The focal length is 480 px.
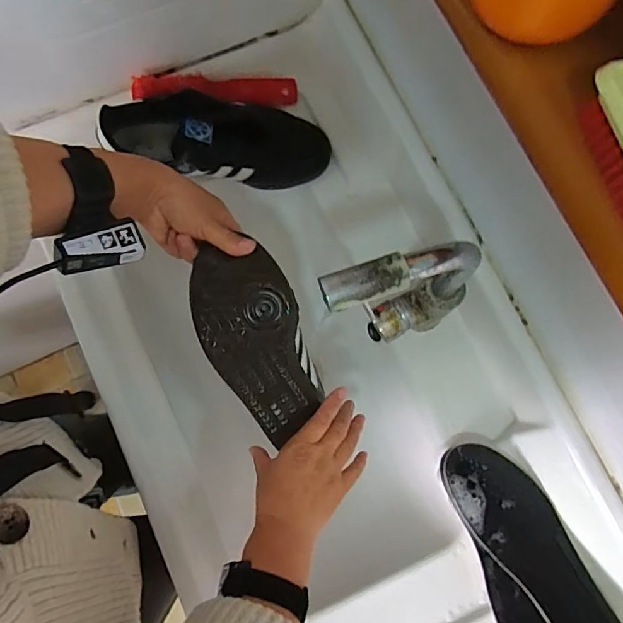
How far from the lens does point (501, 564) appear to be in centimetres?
53.2

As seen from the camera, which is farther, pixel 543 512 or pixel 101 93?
pixel 101 93

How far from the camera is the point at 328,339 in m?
0.74

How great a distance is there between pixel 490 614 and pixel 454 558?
6.7 cm

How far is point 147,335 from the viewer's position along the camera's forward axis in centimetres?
77.4

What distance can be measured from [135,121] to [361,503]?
0.59m

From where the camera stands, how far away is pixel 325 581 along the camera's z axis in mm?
567

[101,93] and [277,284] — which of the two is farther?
[101,93]

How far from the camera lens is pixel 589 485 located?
0.53 meters

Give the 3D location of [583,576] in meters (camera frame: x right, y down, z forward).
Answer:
(0.300, 0.295, 0.526)

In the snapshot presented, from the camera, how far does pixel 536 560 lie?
0.54 m

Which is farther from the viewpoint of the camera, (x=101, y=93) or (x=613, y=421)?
(x=101, y=93)

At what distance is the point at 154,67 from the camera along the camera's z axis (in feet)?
2.05

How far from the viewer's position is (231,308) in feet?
1.65

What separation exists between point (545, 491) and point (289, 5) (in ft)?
2.21

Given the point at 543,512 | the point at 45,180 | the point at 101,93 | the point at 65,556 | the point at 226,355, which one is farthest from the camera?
the point at 101,93

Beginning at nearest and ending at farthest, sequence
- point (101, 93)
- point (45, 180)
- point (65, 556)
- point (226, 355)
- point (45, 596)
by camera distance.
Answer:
1. point (45, 596)
2. point (65, 556)
3. point (45, 180)
4. point (226, 355)
5. point (101, 93)

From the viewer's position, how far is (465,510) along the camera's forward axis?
0.55 meters

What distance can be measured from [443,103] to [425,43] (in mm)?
91

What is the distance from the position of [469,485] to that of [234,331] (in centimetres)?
33.4

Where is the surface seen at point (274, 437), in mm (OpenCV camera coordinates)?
(-44, 149, 542)

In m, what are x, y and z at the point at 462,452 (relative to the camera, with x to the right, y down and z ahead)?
(0.180, 0.171, 0.572)

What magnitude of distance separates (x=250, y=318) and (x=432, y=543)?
1.170 feet
